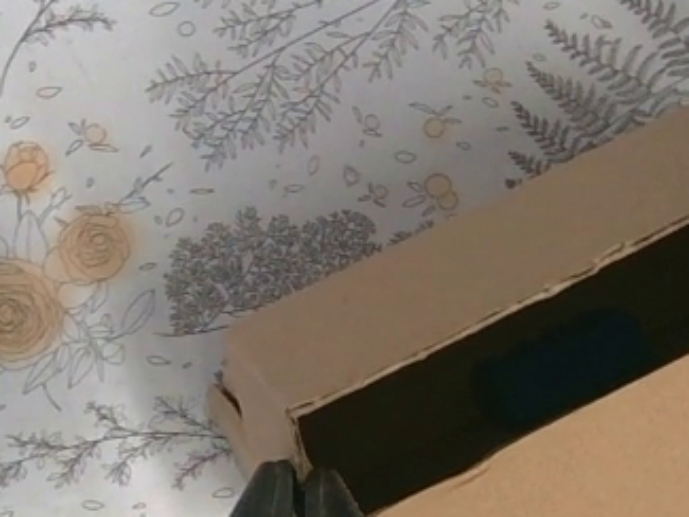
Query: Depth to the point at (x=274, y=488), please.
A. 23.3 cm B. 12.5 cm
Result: B
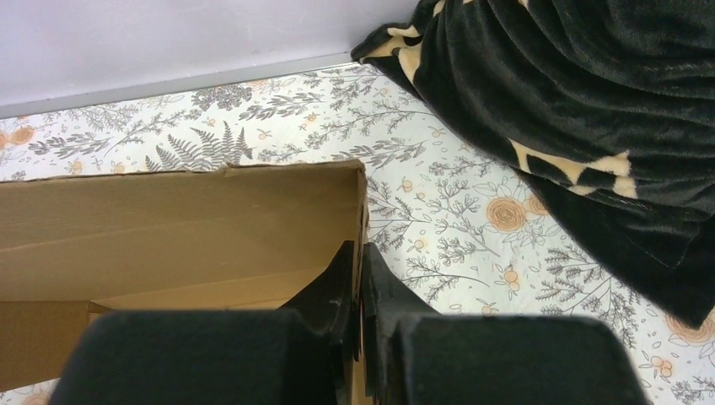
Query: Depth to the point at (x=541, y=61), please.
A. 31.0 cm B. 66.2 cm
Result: A
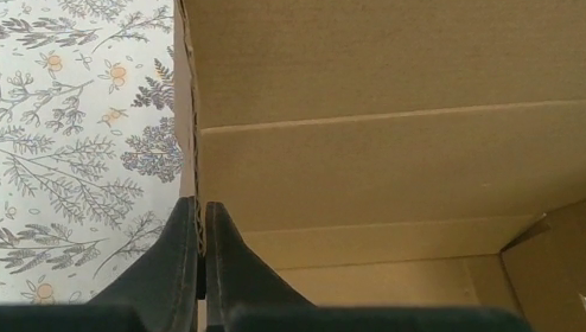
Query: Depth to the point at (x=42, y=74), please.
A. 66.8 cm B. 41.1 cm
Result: B
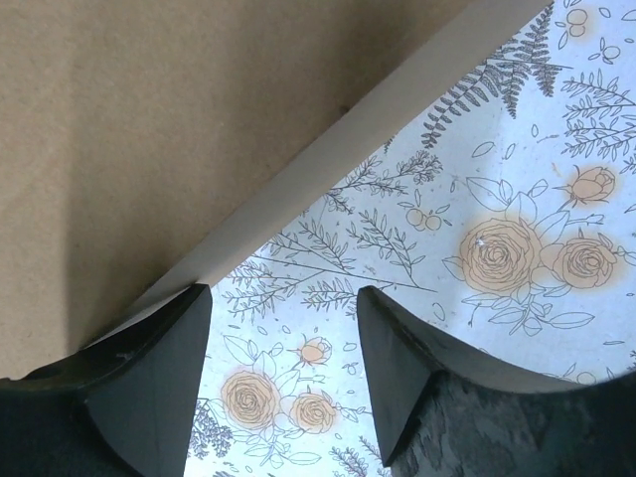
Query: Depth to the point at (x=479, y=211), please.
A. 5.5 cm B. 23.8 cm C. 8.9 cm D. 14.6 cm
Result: B
